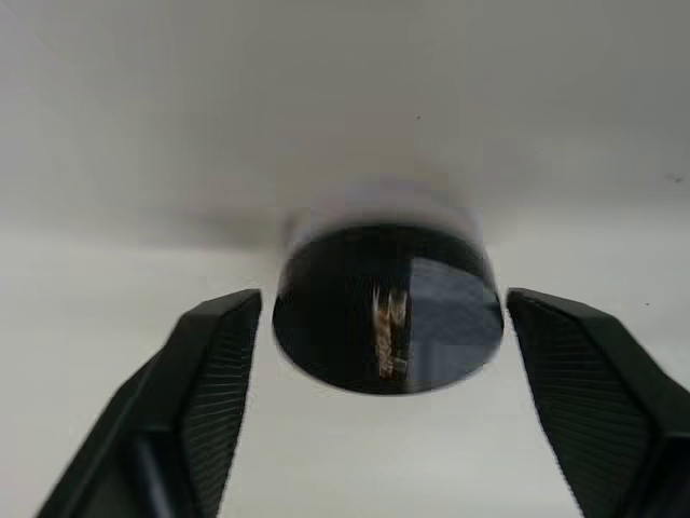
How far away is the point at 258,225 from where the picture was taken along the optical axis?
0.367 ft

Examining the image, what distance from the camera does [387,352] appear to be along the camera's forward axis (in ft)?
0.28

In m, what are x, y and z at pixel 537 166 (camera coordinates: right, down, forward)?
(0.045, -0.021, 0.100)

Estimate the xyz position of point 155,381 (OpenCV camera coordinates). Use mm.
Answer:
(-27, 18, 60)

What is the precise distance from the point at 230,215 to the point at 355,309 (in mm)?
48

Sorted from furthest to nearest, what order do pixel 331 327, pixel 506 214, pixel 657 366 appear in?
pixel 506 214 → pixel 331 327 → pixel 657 366

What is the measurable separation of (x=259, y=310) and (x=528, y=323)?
5.6 cm

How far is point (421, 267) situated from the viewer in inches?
3.18

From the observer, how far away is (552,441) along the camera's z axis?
7.9cm

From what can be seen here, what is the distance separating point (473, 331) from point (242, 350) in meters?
0.05

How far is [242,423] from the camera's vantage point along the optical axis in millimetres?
83

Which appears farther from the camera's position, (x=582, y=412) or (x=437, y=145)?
(x=437, y=145)

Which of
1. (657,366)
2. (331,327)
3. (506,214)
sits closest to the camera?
(657,366)

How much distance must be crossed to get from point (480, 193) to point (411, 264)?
0.03 m

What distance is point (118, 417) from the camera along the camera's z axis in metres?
0.06

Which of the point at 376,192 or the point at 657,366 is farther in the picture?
the point at 376,192

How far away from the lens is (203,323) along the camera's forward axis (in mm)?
71

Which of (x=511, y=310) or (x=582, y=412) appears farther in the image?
(x=511, y=310)

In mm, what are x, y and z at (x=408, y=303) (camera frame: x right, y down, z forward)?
(12, 9, 81)

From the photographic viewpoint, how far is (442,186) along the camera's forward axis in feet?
0.34

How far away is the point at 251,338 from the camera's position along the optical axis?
0.282 ft

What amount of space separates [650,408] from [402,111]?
0.234ft
